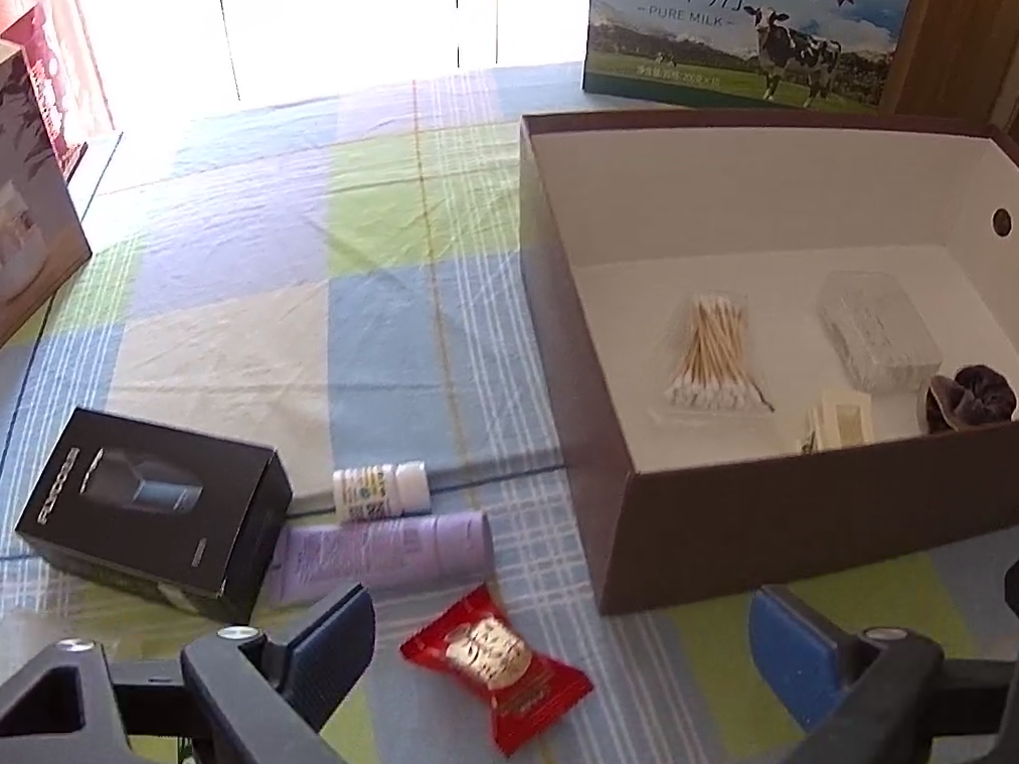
Determine whether the lilac tube at 441,548 or the brown cardboard box at 642,207 is closer to the camera.
The lilac tube.

Any idea how wide the lilac tube at 441,548 is?
1.3 inches.

Please report the distance between the lens and the red foil sachet at 530,689.
11.6 inches.

need distance the brown cardboard box at 642,207 to the red foil sachet at 530,689
11.7 inches.

